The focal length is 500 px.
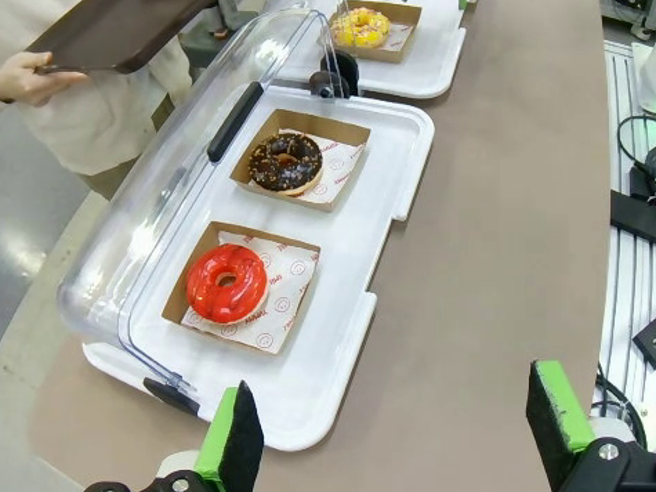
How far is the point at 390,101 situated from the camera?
0.69m

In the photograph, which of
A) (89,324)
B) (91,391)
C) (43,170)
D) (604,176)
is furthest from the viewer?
(43,170)

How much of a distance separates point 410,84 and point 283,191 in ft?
0.84

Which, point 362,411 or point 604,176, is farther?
point 604,176

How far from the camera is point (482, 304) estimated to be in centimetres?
52.2

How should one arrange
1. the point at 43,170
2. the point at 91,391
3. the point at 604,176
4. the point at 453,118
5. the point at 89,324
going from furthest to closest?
the point at 43,170, the point at 453,118, the point at 604,176, the point at 91,391, the point at 89,324

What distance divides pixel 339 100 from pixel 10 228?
69.33 inches

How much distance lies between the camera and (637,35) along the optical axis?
207.5 centimetres

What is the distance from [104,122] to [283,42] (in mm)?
413

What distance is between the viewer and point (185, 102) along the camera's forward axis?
1.564ft

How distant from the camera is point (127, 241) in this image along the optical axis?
409 mm

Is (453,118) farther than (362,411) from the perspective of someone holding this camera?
Yes

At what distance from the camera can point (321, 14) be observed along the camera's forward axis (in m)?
0.55

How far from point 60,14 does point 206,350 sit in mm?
514

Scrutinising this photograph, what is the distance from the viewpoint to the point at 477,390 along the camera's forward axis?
0.47m

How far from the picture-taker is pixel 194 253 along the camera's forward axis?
22.11 inches

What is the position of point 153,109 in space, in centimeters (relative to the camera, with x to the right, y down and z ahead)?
(-31.7, -24.5, 85.0)

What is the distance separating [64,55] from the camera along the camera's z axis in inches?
20.69

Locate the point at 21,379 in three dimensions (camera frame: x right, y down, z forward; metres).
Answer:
(-1.067, 0.463, 1.473)

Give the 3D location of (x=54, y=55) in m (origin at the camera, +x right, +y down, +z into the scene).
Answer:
(-0.345, -0.235, 0.532)

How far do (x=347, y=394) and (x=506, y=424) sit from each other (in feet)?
0.53

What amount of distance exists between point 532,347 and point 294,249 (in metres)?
0.28

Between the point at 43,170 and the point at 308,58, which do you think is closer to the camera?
the point at 308,58
